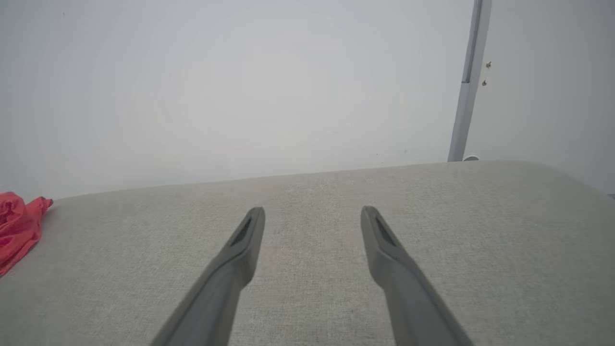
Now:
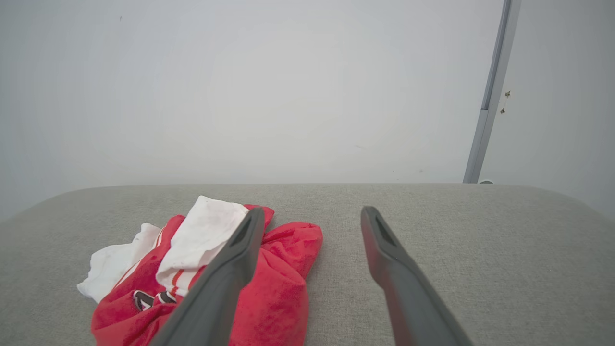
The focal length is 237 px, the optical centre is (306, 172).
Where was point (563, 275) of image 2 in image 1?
[552, 254]
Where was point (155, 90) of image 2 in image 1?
[115, 87]
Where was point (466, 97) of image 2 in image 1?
[446, 71]
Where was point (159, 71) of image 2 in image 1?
[117, 67]
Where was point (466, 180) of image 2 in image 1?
[451, 157]
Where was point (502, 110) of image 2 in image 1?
[484, 82]
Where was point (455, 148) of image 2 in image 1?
[438, 125]
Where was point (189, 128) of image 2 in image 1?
[158, 126]
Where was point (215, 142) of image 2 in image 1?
[188, 139]
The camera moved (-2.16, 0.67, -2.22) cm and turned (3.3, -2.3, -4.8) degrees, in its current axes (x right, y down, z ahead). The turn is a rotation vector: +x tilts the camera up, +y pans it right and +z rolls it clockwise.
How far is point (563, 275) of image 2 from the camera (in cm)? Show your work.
Same point in image 1: (552, 254)
Lens distortion: too large to triangulate
Estimated depth ~ 21.2 cm
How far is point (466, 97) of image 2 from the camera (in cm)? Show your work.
Same point in image 1: (446, 71)
Lens distortion: small
Corrected for the turn = (446, 71) rotated by (-3.3, 2.3, 4.8) degrees = (463, 97)
Parallax in x = 463 - 466 = -3 px, too small to triangulate
Estimated depth ~ 46.3 cm
